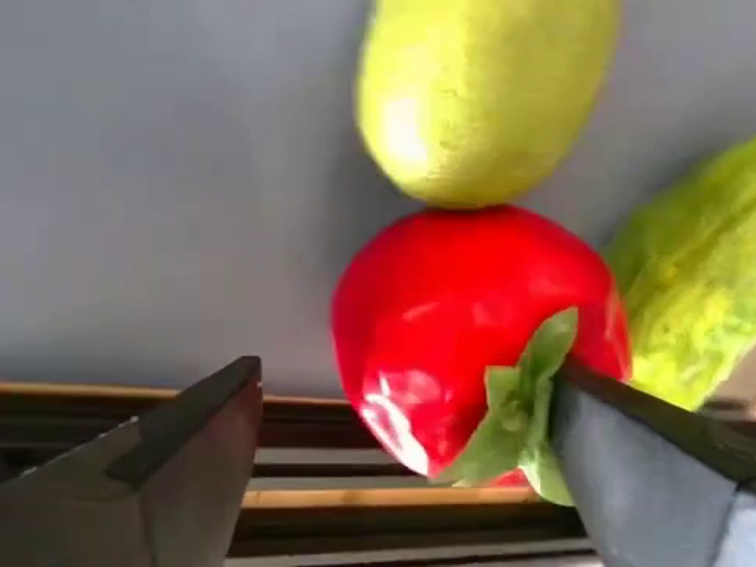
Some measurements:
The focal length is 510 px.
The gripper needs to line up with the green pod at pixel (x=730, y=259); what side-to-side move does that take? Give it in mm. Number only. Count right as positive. 86
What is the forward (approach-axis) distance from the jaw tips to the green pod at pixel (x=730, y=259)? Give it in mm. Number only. 29
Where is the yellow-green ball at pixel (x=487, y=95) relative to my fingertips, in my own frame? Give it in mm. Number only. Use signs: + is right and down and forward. (14, -57, 1)
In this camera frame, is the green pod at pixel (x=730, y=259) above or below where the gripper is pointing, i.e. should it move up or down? up
